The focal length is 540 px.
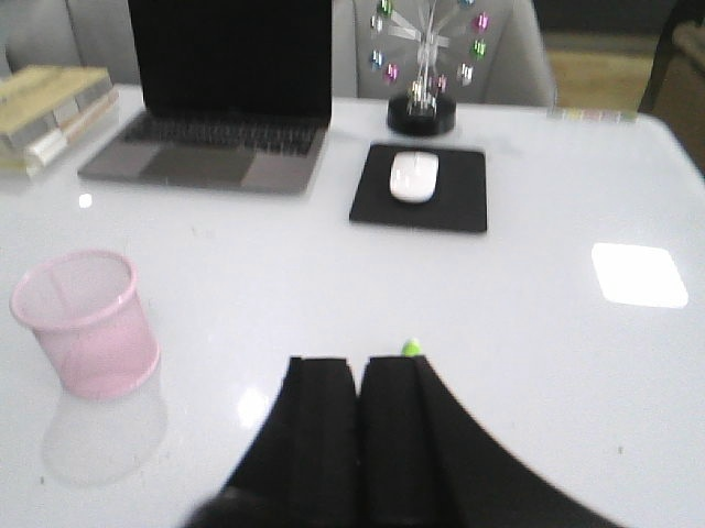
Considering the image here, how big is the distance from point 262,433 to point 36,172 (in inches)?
29.77

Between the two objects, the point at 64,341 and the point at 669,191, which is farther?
the point at 669,191

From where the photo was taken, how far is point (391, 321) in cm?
52.0

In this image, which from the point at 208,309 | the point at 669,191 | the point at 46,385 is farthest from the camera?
the point at 669,191

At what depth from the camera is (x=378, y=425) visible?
0.10 m

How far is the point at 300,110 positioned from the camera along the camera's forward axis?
2.725 feet

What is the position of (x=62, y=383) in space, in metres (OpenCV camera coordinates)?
(-0.244, 0.113, 0.466)

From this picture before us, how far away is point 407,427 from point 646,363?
0.47 m

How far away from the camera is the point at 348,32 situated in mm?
1013

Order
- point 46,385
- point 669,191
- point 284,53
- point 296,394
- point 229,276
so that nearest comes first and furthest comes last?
point 296,394
point 46,385
point 229,276
point 669,191
point 284,53

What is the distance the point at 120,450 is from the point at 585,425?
14.37 inches

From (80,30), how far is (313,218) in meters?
0.85

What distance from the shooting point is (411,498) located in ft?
0.26

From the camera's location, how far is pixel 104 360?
0.43m

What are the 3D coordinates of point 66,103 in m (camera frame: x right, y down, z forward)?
(-0.389, -0.203, 0.754)

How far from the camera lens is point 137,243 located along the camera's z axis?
609 millimetres

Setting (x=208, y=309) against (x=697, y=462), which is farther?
(x=208, y=309)

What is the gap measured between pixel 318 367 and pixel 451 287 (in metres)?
0.46

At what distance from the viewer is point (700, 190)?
2.241 feet

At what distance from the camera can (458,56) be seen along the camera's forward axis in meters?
0.98

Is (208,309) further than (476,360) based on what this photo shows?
Yes

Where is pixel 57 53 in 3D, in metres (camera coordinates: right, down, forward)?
(-0.610, -0.415, 1.146)

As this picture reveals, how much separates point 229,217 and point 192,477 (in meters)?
0.32
